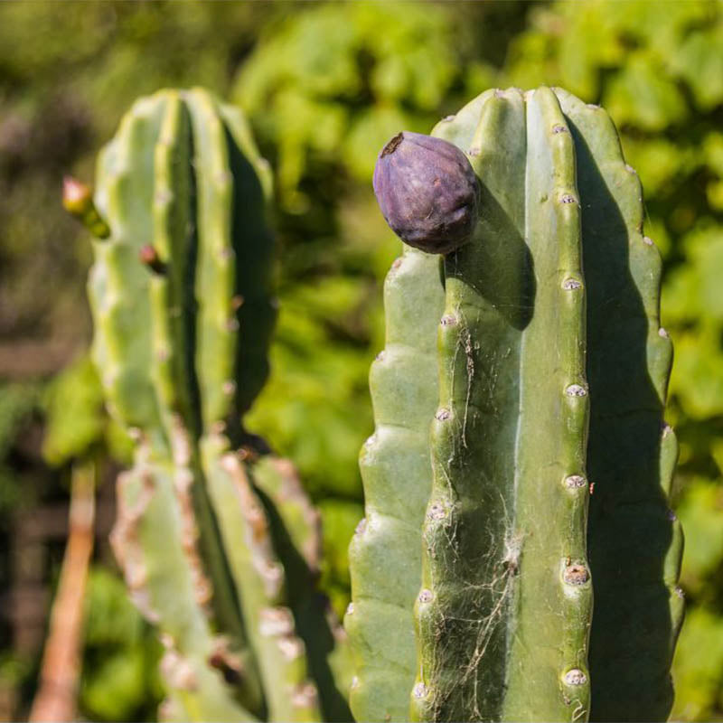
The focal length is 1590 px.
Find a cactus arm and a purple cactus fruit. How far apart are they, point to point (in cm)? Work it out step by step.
Cactus arm: pixel (157, 344), depth ~ 73.5 cm
Purple cactus fruit: pixel (427, 192), depth ~ 54.5 cm
Difference in the image plane ~ 12.7 cm
Depth difference = 73.5 - 54.5 = 19.0 cm
Distance = sqrt(difference in the image plane**2 + depth difference**2) = sqrt(12.7**2 + 19.0**2) = 22.9 cm
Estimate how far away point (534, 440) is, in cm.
57.4
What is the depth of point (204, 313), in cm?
74.9
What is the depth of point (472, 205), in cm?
55.0
